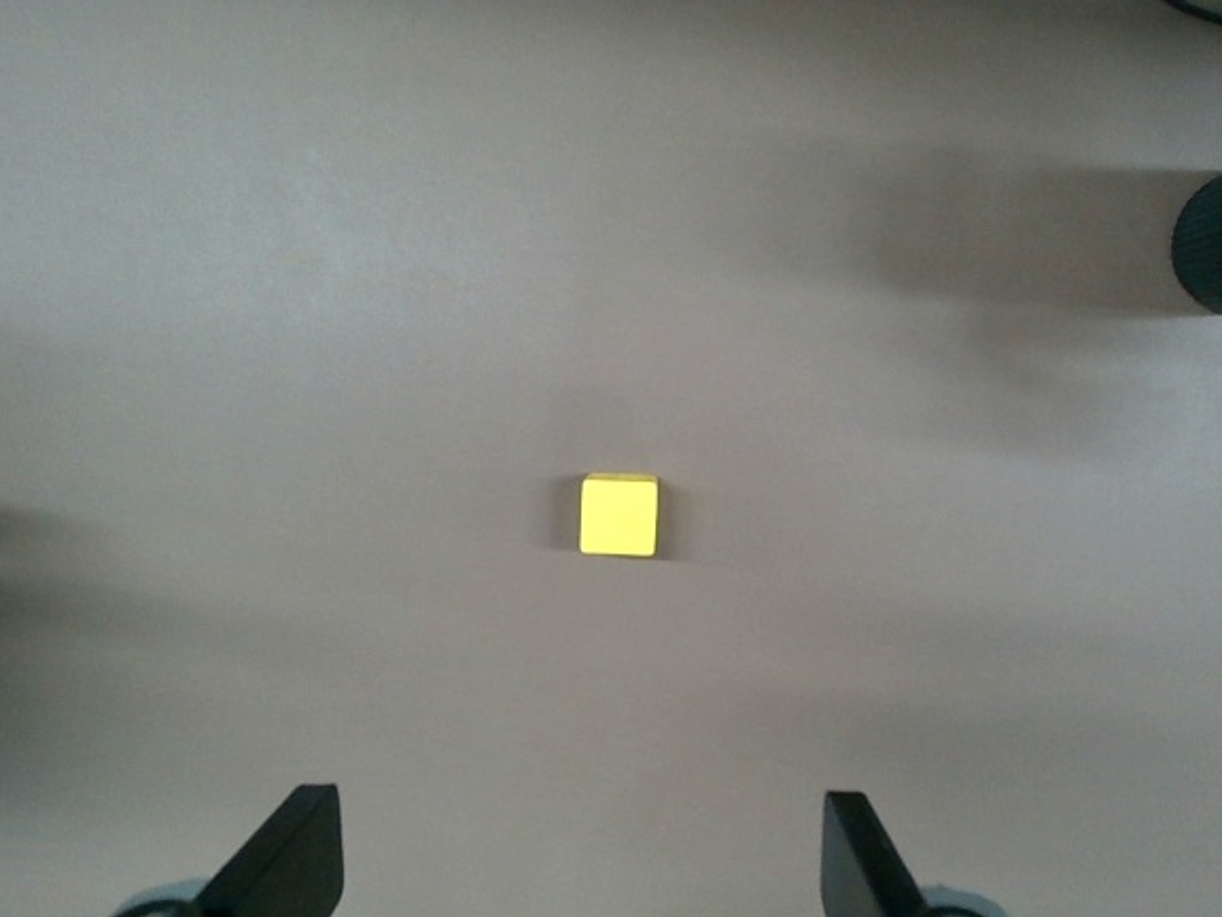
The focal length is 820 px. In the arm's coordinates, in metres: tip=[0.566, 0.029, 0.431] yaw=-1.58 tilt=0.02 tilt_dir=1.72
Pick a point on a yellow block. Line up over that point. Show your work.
Yellow block: at (618, 499)
Going straight down, the gripper lands at: (635, 533)
Offset right in the picture ≈ -0.011 m
Offset up in the picture ≈ 0.022 m
Picture right, in the arm's axes = (cos(yaw), sin(yaw)) = (cos(-1.58), sin(-1.58)) = (-0.009, -1.000)
Picture up, in the arm's axes = (-sin(yaw), cos(yaw)) = (1.000, -0.009)
Move = offset right × picture right + offset up × picture up = -0.011 × (-0.009, -1.000) + 0.022 × (1.000, -0.009) = (0.022, 0.011) m
Target = tip + move = (0.566, 0.029) + (0.022, 0.011) = (0.588, 0.040) m
Distance to move = √(0.022² + 0.011²) = 0.025 m
Already lined up (within 0.02 m)? 0.025 ≥ 0.02, so no
